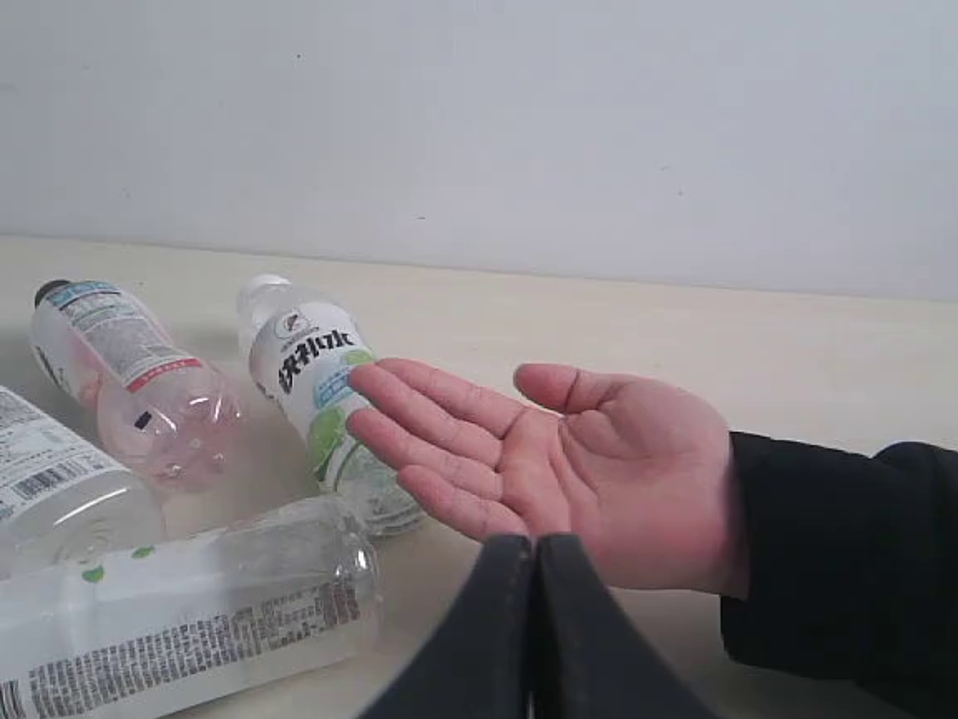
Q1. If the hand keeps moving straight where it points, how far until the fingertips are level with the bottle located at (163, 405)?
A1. 25.7 cm more.

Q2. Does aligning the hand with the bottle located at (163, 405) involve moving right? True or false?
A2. False

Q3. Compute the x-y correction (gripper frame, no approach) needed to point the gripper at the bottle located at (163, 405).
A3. The alignment correction needed for the bottle located at (163, 405) in the end effector's frame is 16.8 cm left and 8.1 cm down.

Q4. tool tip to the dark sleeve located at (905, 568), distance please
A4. Looks like 18.4 cm.

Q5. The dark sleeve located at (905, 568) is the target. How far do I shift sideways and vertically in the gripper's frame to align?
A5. Move the gripper 11.9 cm right and 7.8 cm down.

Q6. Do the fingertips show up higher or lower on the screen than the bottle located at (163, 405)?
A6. The fingertips are lower in the frame.

